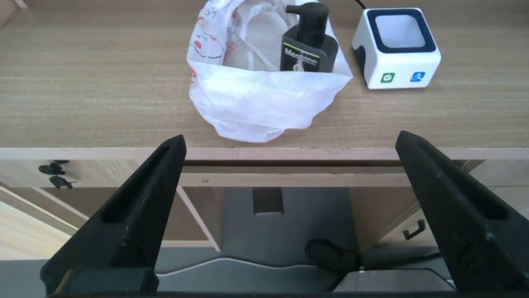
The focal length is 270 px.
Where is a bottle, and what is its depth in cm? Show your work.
Location: (309, 49)
Endpoints: (283, 36), (332, 37)
Span in the image = √((332 - 283)² + (37 - 36)²) = 49 px
Real span ≈ 5.7 cm
Depth = focal length × real span / span in the image = 270 × 5.7 / 49 = 31.4 cm
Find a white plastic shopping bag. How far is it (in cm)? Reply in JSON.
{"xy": [256, 100], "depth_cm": 31.7}
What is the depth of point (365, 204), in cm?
90.3
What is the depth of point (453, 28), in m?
0.510
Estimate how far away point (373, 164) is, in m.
0.438
